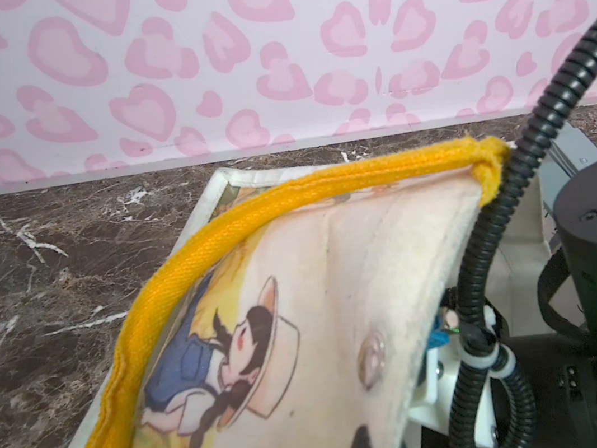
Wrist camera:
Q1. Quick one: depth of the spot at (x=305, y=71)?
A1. roughly 504 millimetres

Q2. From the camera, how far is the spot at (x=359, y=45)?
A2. roughly 482 millimetres

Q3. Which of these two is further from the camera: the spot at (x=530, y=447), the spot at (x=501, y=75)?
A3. the spot at (x=501, y=75)

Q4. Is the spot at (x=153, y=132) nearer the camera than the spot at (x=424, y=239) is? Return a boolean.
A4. false

